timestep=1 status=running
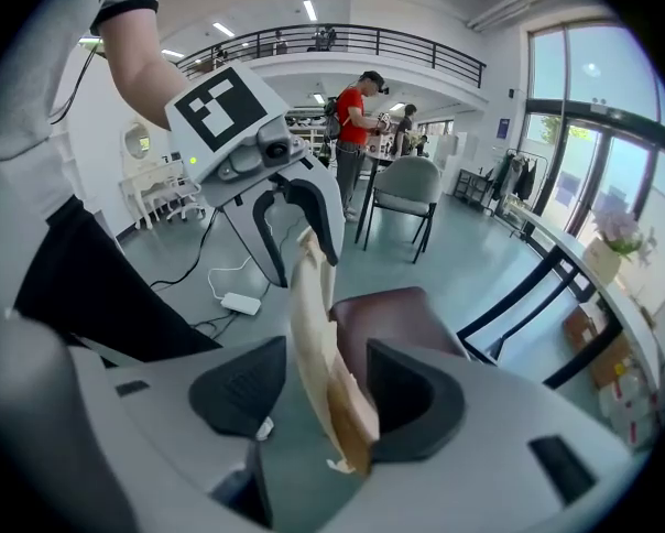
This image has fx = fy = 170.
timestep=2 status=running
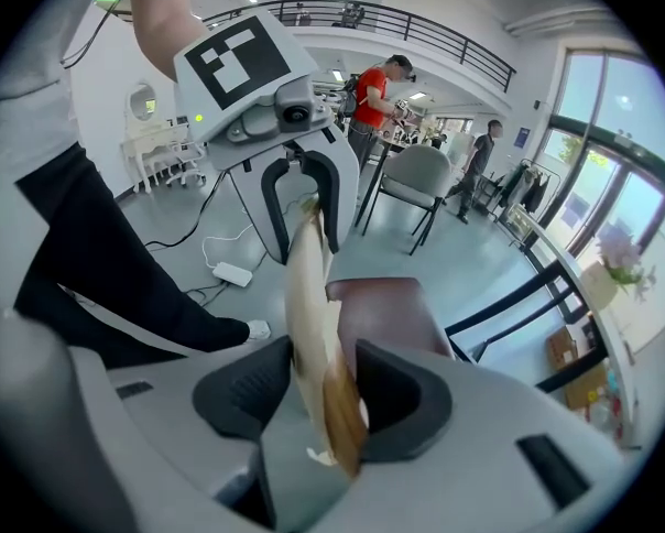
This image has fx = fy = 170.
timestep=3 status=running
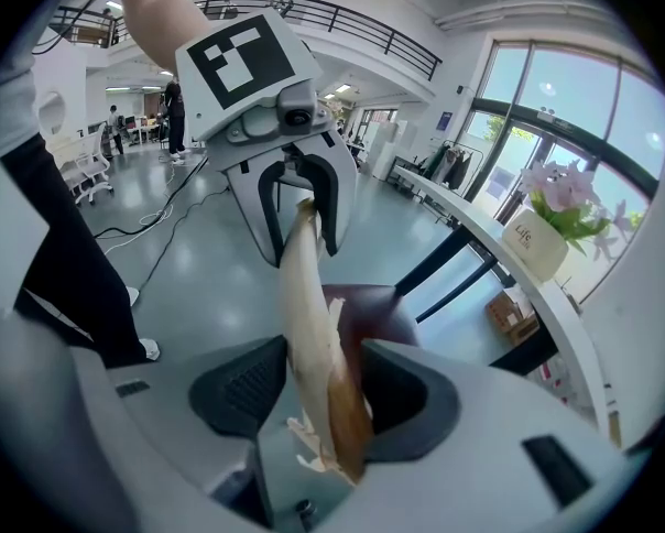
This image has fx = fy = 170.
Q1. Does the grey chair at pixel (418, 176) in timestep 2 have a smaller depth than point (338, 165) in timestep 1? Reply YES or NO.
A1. YES

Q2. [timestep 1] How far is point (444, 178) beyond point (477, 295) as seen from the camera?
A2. approx. 249.9 cm

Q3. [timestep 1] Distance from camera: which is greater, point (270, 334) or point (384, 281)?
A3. point (384, 281)

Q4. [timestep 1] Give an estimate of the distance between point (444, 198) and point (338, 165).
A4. approx. 316.9 cm

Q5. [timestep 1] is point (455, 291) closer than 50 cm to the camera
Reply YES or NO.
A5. NO

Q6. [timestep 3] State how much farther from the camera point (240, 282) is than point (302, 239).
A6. approx. 72.7 cm

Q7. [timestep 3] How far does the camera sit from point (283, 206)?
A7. approx. 152.2 cm

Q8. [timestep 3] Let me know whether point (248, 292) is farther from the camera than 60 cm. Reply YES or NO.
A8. YES

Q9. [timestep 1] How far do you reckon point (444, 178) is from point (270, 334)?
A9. approx. 510.9 cm

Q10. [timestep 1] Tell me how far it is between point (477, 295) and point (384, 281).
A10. approx. 84.2 cm

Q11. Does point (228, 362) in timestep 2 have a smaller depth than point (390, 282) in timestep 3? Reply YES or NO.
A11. YES

